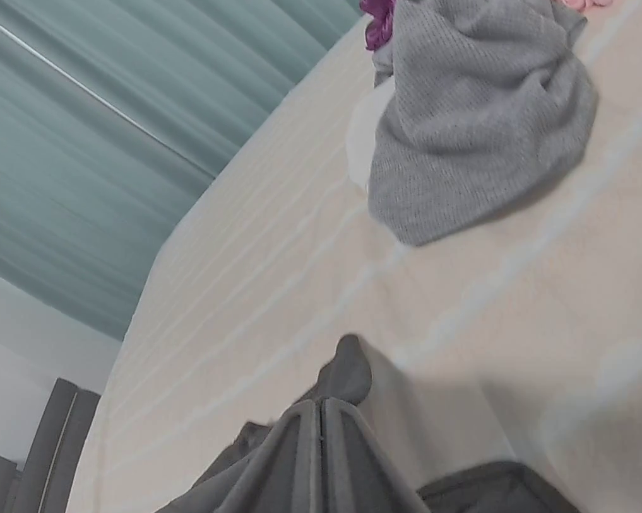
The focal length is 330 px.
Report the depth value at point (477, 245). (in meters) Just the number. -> 0.187
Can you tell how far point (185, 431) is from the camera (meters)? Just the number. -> 0.338
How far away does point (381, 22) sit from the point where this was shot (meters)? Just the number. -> 0.294
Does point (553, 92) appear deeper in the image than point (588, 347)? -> yep
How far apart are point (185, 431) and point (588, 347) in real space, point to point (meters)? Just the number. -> 0.388
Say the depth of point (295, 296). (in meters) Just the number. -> 0.314
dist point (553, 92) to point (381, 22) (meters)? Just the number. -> 0.228
